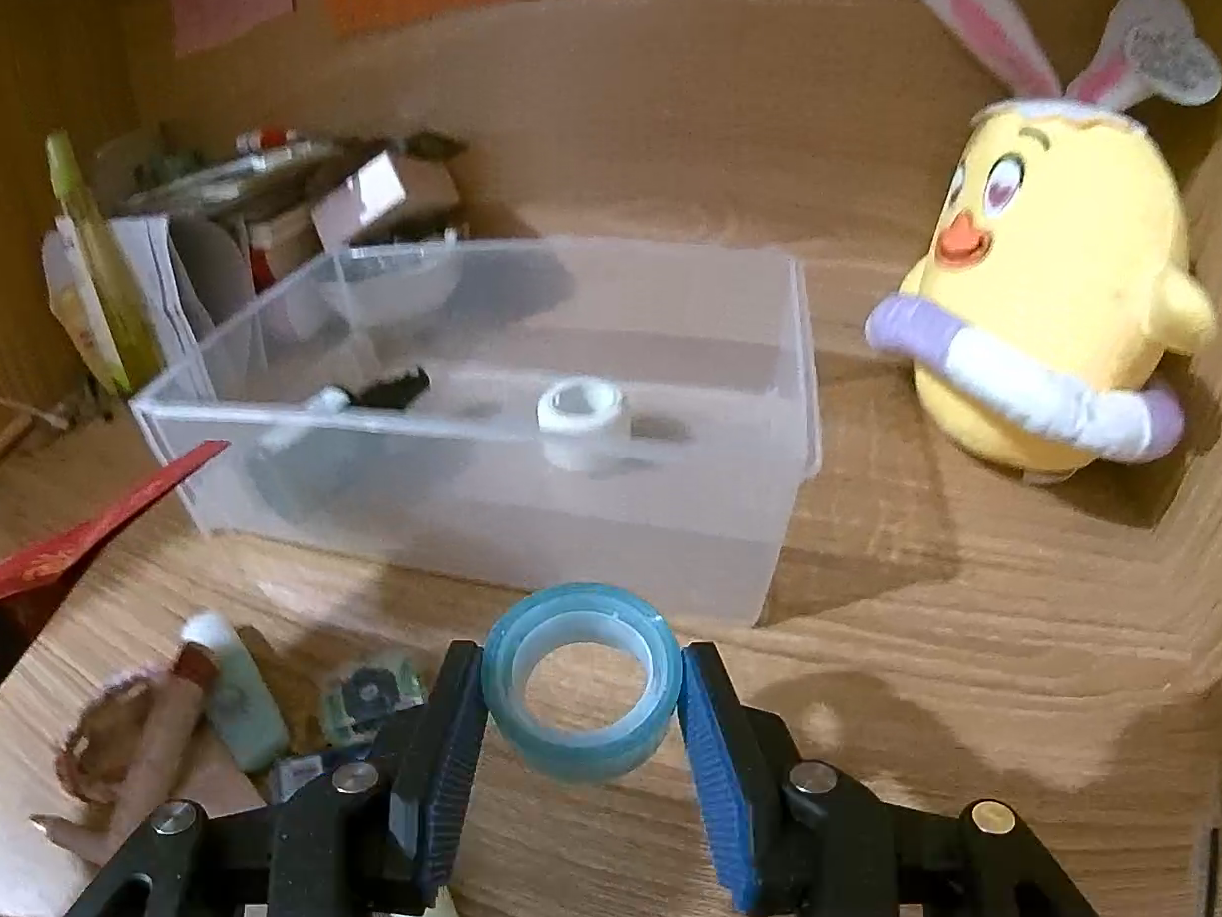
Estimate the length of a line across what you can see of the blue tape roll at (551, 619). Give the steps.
Real span ≈ 4.1 cm
Edges: (581, 583), (581, 781)
Apparent span = 781 − 583 = 198 px
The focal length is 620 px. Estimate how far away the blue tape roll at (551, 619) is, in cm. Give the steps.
Distance = focal length × real span ÷ apparent span = 620 × 4.1 ÷ 198 = 12.8 cm
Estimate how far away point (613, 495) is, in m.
0.17
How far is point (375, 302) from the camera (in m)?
0.33
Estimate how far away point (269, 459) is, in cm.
20.7
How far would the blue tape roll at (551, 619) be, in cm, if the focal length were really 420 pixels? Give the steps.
Distance = focal length × real span ÷ apparent span = 420 × 4.1 ÷ 198 = 8.7 cm
